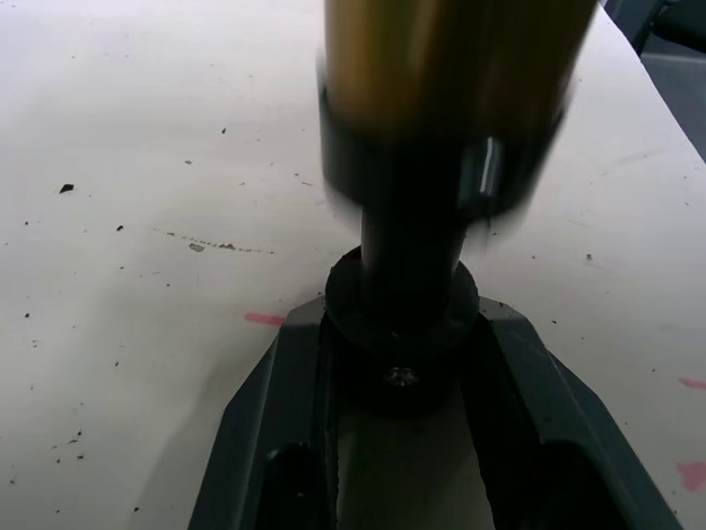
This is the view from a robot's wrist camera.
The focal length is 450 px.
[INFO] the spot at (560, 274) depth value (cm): 11.8
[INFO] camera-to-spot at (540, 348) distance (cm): 7.1
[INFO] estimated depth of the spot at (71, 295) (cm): 10.8
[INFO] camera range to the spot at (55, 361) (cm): 9.6
